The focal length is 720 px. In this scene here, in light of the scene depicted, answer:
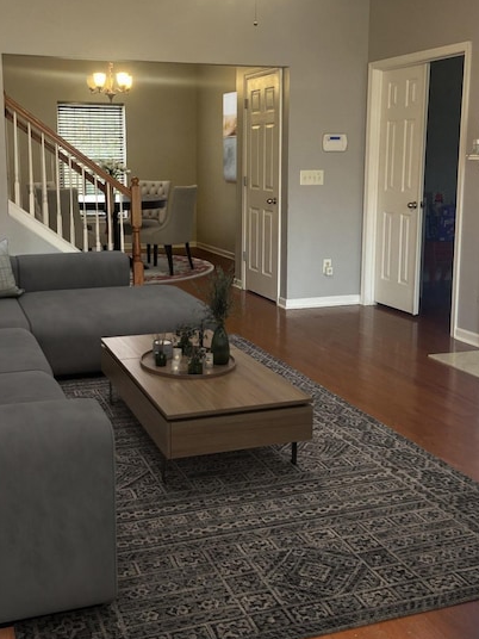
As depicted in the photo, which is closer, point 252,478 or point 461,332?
point 252,478

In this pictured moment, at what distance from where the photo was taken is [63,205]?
7.52 m

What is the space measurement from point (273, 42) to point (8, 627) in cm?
523

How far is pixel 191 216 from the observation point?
870 centimetres

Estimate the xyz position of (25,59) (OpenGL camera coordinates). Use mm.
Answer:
(-2881, 3509, -9316)

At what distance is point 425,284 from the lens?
23.1ft

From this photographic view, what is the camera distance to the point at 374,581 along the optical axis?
2.43 m

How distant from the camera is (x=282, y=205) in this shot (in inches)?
260

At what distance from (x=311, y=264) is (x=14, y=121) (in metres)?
2.90

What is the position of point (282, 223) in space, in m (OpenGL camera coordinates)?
(0.40, 0.89, -6.63)

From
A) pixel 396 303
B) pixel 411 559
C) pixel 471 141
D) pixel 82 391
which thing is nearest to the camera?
pixel 411 559

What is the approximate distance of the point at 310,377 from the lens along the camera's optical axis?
4631 mm

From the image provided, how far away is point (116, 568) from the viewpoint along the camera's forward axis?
7.18ft

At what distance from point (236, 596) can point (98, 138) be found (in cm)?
895

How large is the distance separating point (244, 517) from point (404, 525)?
1.97ft

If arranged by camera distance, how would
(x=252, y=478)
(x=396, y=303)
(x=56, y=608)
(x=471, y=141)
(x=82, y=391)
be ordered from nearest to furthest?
(x=56, y=608), (x=252, y=478), (x=82, y=391), (x=471, y=141), (x=396, y=303)

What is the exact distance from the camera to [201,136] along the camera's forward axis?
10.5 meters

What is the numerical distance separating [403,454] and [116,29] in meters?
4.00

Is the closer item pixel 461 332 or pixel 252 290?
pixel 461 332

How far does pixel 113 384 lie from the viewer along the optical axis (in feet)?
12.8

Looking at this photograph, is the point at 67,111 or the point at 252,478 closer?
the point at 252,478

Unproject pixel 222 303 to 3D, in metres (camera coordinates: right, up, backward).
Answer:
(-0.08, 0.08, -3.33)

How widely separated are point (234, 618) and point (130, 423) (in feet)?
5.47
